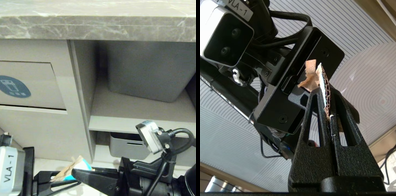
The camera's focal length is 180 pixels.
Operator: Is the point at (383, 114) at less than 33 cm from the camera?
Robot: No
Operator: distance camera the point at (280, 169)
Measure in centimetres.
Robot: 102.1
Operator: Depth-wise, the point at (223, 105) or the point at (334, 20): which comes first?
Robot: point at (334, 20)
